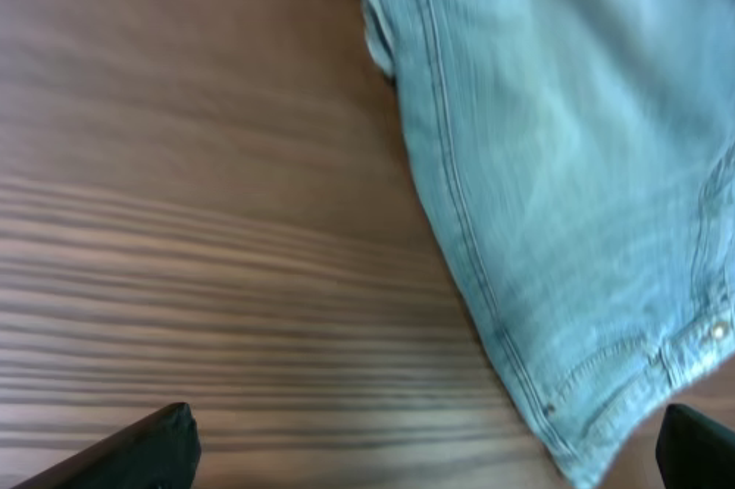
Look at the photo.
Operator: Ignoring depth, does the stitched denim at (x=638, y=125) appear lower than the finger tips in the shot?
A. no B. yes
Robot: A
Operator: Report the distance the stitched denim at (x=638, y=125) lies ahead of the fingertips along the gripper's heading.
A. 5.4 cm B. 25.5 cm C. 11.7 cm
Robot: B
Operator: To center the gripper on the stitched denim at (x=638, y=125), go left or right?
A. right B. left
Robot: A
